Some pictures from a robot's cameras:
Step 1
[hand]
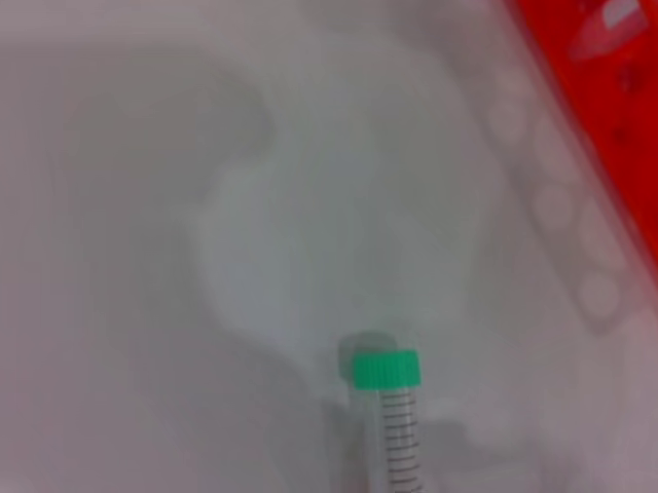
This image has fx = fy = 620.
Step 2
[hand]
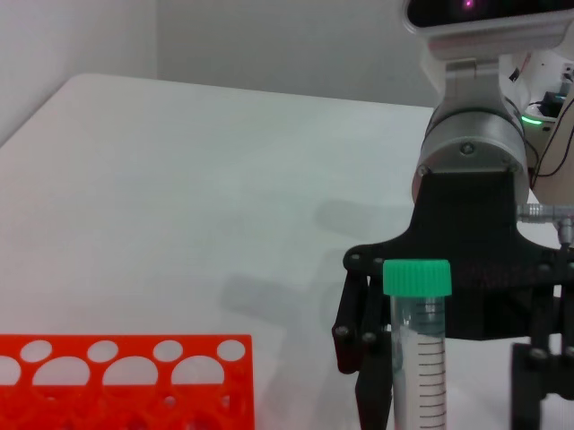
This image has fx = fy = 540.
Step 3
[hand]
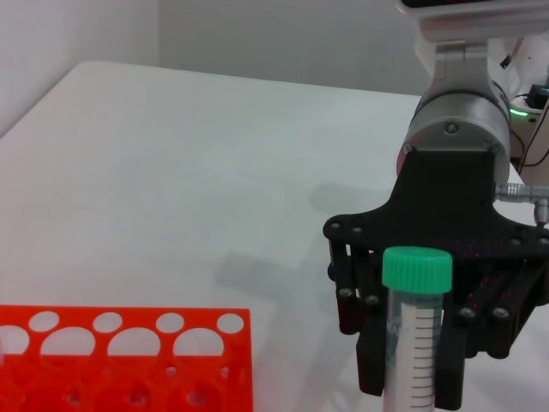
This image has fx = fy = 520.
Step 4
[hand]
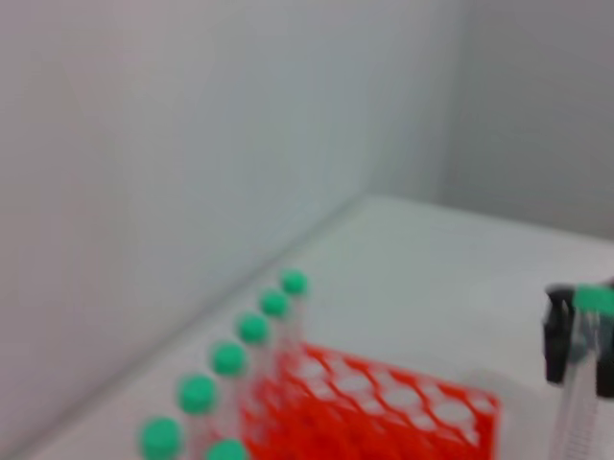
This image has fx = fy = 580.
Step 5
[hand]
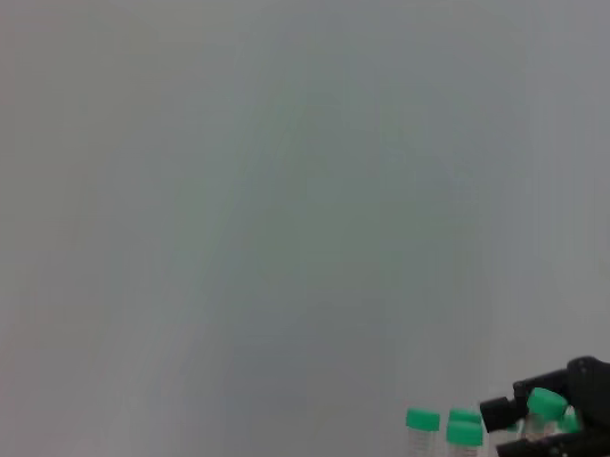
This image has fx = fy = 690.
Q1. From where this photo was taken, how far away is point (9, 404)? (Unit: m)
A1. About 0.544 m

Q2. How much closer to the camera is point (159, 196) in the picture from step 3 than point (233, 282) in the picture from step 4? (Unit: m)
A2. 0.115 m

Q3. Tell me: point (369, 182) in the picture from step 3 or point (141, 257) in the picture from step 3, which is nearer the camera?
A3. Point (141, 257) in the picture from step 3

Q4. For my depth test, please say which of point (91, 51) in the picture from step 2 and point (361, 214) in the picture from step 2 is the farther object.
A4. Point (91, 51) in the picture from step 2

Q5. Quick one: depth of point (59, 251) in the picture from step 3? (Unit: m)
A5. About 0.428 m

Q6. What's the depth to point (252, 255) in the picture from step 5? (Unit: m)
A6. About 0.579 m

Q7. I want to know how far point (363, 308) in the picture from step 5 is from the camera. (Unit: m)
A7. About 0.606 m

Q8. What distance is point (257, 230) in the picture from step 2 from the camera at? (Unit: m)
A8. About 0.494 m

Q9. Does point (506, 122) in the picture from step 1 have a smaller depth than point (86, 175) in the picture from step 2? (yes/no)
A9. Yes

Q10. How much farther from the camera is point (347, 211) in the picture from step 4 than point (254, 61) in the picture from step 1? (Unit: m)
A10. 0.623 m

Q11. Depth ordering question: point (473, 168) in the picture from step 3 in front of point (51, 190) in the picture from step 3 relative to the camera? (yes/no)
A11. Yes

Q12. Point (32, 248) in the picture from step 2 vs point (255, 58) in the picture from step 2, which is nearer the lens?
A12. Point (32, 248) in the picture from step 2

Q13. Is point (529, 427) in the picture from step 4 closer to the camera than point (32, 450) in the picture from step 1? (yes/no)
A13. No

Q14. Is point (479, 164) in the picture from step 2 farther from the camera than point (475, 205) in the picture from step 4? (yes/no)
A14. No

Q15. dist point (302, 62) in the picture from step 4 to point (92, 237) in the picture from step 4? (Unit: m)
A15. About 0.283 m

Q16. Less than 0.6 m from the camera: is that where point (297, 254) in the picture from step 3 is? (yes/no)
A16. Yes

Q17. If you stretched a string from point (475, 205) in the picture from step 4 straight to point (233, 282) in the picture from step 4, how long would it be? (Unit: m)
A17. About 0.595 m

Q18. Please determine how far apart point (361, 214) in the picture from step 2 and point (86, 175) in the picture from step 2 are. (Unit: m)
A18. About 0.270 m

